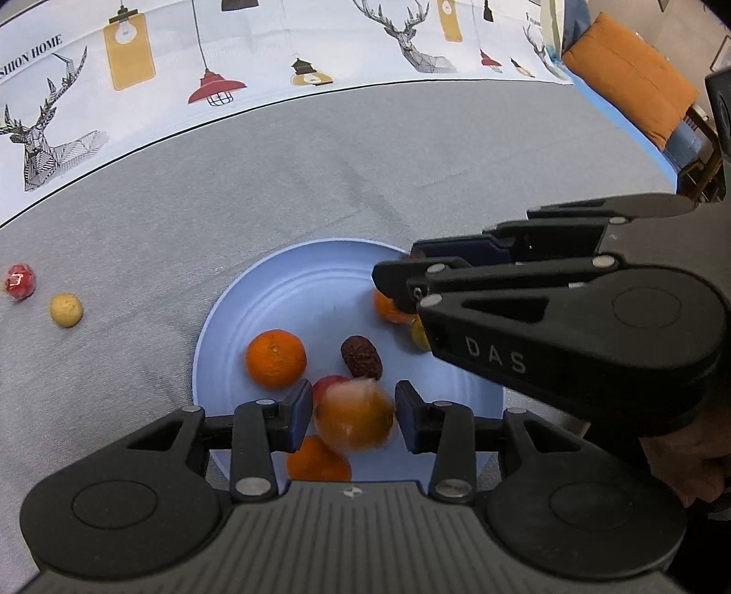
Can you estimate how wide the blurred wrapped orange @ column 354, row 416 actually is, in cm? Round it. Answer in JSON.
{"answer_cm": 3}

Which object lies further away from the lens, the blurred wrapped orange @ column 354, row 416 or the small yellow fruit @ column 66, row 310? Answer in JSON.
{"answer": "small yellow fruit"}

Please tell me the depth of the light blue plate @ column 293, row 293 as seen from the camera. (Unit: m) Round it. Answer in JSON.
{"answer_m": 0.24}

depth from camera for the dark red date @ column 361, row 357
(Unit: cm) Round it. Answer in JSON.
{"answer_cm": 21}

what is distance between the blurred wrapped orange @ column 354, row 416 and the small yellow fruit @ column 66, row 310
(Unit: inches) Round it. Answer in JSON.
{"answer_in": 9}

